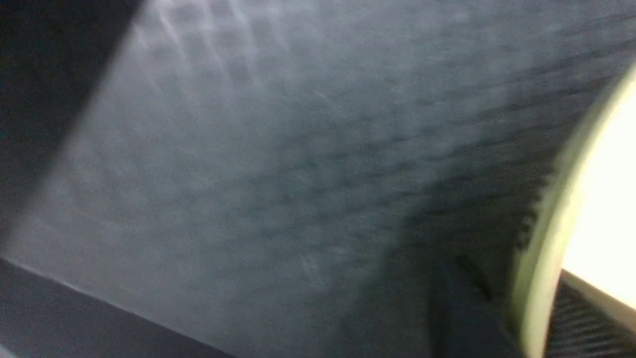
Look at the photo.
Q1. depth from camera for pixel (370, 102)
A1. 14.2 cm

Q2. Work out how far pixel (68, 49) is from the camera's viewpoint.
A2. 13.0 cm

Q3. Quick one: depth of pixel (74, 157)?
A3. 13.7 cm

Q4. Please tell me the depth of pixel (371, 175) as seen from the camera.
A4. 14.8 cm

